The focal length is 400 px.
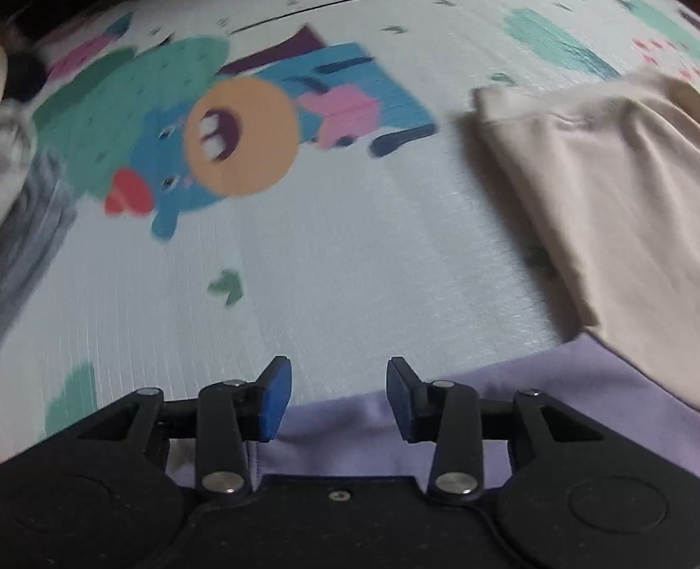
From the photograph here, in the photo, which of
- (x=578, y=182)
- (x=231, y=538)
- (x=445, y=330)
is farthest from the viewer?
(x=578, y=182)

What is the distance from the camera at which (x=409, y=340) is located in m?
0.240

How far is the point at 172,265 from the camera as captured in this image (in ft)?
0.929

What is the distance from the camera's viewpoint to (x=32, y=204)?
9.58 inches

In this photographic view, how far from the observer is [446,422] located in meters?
0.084

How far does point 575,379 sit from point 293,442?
17.3 cm

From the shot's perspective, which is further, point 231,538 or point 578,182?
point 578,182

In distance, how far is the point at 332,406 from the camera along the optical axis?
21.5cm

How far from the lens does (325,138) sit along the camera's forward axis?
1.084ft

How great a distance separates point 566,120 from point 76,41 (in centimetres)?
100.8

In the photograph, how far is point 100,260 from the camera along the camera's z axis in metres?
0.294

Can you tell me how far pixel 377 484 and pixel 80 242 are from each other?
0.365 meters

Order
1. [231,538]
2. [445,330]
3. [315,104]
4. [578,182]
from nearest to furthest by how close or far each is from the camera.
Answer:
1. [231,538]
2. [445,330]
3. [578,182]
4. [315,104]

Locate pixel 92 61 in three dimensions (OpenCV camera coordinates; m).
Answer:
(-0.478, -0.416, 0.523)

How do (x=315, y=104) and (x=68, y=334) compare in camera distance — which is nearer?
(x=68, y=334)

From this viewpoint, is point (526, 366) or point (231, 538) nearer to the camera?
point (231, 538)

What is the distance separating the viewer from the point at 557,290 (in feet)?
0.798

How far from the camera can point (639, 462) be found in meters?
0.054

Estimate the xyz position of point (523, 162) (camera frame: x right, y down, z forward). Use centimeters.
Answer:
(13.7, -9.5, 27.5)

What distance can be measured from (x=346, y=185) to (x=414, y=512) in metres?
0.274

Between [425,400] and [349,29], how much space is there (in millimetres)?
492

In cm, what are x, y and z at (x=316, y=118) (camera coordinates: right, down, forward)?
(-3.1, -15.7, 34.5)

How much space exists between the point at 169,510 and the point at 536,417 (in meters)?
0.081
